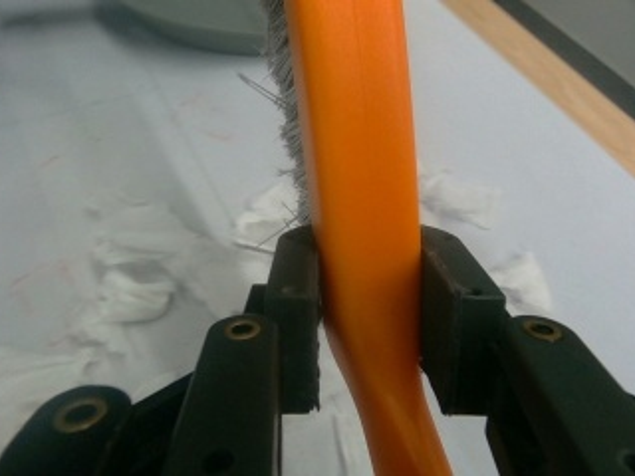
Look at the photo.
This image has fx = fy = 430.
| range the surface at x=558, y=264 to the surface at x=177, y=215 | 24 cm |
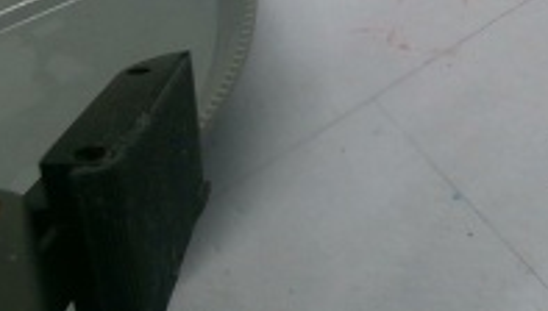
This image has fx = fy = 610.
| range the surface at x=118, y=226 to the surface at x=126, y=104 | 2 cm |
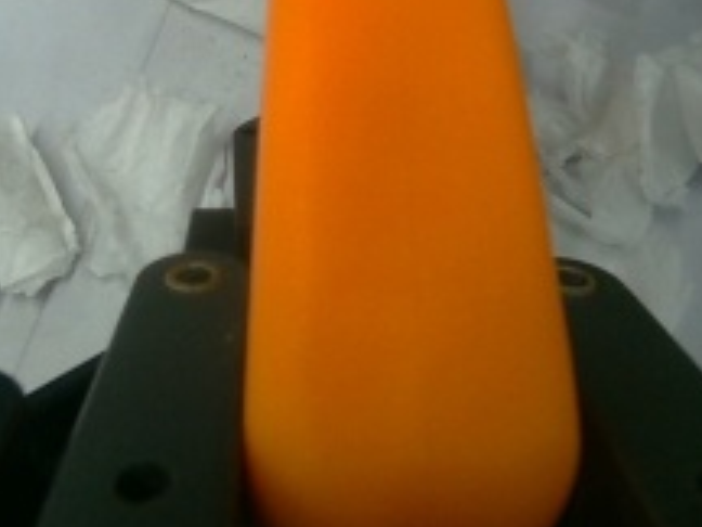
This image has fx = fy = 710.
| range the surface at x=8, y=157 to the surface at x=443, y=515 | 16 cm |
